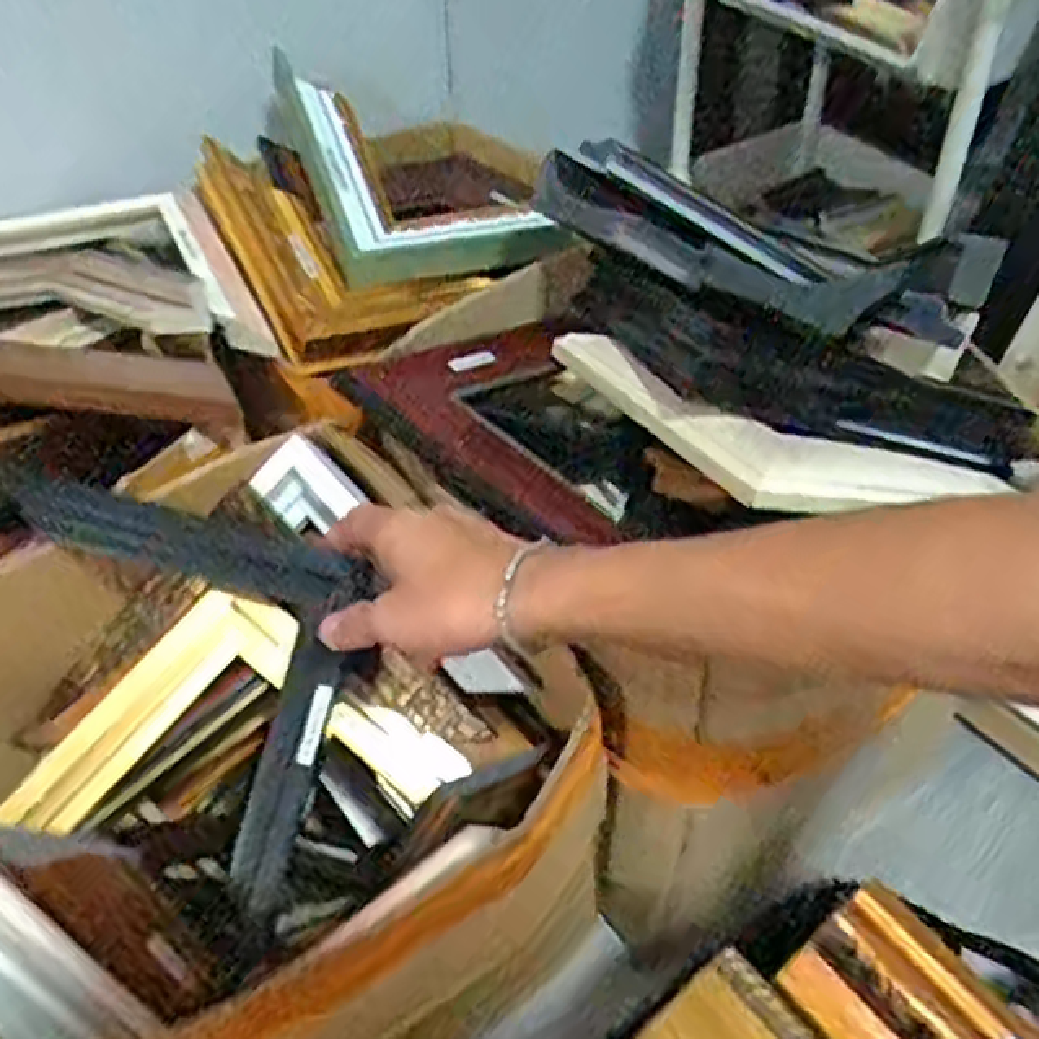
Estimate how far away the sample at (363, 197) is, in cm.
72.1
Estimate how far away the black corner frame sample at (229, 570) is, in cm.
55.8
